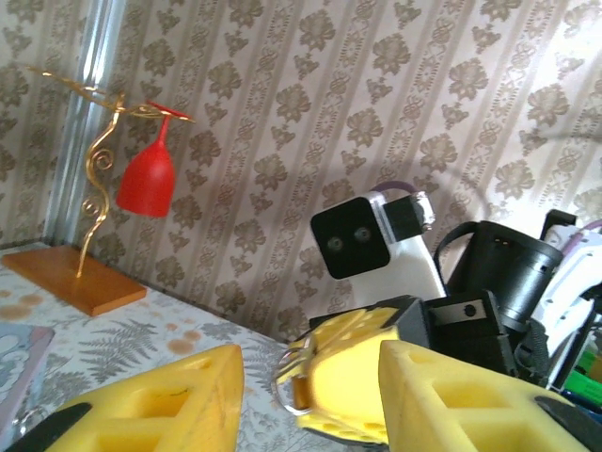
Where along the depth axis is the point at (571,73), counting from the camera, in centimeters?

It's roughly 60.8 cm from the lens.

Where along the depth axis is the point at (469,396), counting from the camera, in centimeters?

It's roughly 7.2 cm from the lens.

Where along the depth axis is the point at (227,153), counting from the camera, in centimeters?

It's roughly 71.6 cm from the lens.

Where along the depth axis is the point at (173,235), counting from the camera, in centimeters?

It's roughly 75.9 cm from the lens.

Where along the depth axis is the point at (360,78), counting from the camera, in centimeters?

It's roughly 66.0 cm from the lens.

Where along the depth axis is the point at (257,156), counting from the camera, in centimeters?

It's roughly 70.8 cm from the lens.

